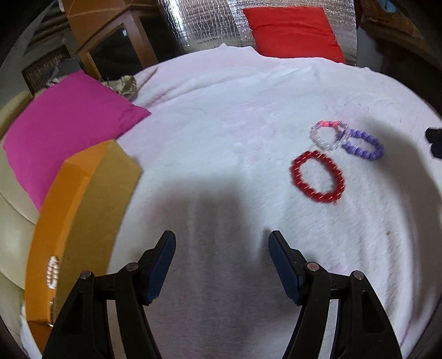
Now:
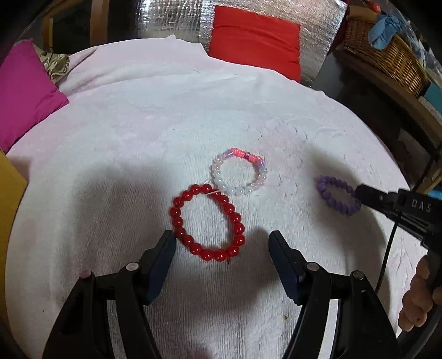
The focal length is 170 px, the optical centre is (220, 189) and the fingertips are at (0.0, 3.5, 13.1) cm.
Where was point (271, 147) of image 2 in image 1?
[347, 118]
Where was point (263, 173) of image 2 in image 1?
[347, 135]
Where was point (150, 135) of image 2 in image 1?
[258, 121]
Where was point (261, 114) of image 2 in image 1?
[331, 95]
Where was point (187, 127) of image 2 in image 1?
[283, 112]
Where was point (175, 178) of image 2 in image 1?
[290, 147]
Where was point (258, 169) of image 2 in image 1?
[343, 133]
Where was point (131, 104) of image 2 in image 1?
[228, 101]
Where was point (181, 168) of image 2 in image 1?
[291, 140]
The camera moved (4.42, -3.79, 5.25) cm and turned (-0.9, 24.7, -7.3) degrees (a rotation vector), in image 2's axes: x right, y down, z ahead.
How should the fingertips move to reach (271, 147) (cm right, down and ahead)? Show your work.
Match in image 1: (347, 118)
Lens distortion: too large to triangulate
Estimated depth ≈ 18.7 cm
Right of the camera ≈ 5.9 cm
Down from the camera ≈ -5.0 cm
Offset = (right, down, depth) − fingertips = (5.9, -5.0, 18.7) − (0.0, 3.5, 13.1) = (5.9, -8.5, 5.6) cm
Would the fingertips close on that exact spot? no
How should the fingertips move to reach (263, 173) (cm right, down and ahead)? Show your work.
Match in image 1: (347, 135)
Lens distortion: too large to triangulate
Estimated depth ≈ 16.1 cm
Right of the camera ≈ 4.2 cm
Down from the camera ≈ -1.6 cm
Offset = (right, down, depth) − fingertips = (4.2, -1.6, 16.1) − (0.0, 3.5, 13.1) = (4.2, -5.1, 3.0) cm
Would the fingertips close on that exact spot? no
